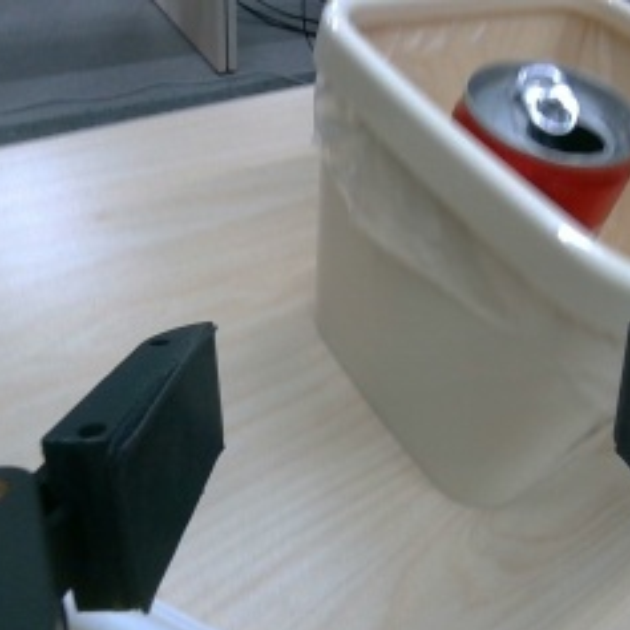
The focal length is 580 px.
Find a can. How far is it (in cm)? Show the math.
Location: (548, 115)
Opposite edges: (478, 71), (628, 178)
Size in pixels = sqrt((628 - 478)^2 + (178 - 71)^2) = 184 px
Actual size: about 5.4 cm
Distance from the camera = focal length * actual size / size in pixels = 580 * 5.4 / 184 = 17.0 cm
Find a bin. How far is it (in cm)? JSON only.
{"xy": [482, 299], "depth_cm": 17.0}
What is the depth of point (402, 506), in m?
0.246
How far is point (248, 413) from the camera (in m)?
0.262
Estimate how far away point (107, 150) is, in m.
0.363
